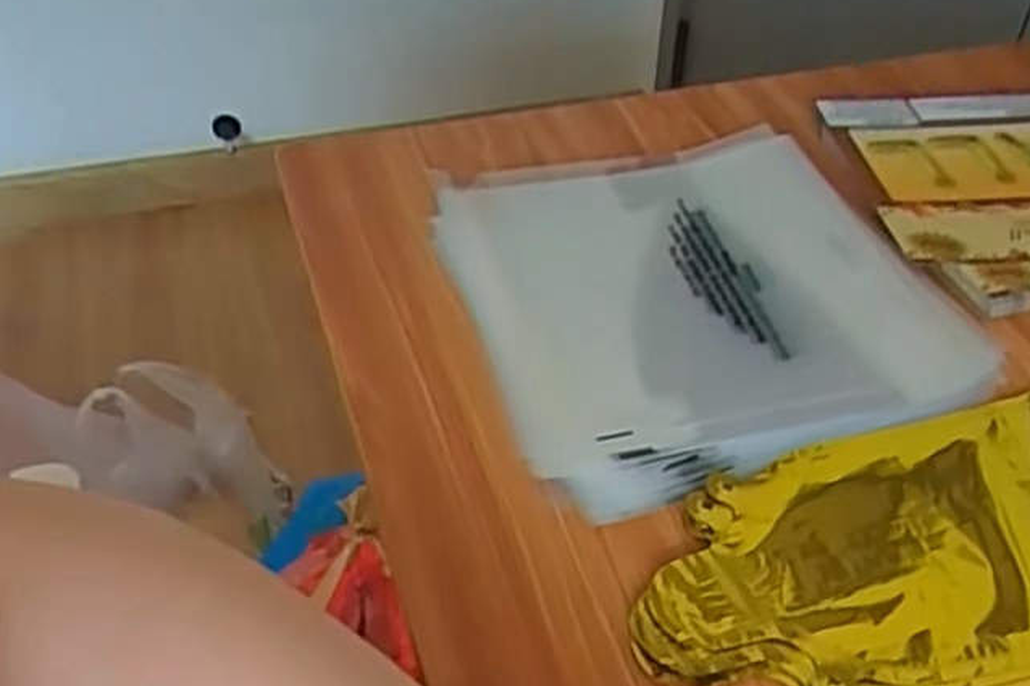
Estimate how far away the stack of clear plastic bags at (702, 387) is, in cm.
50.2
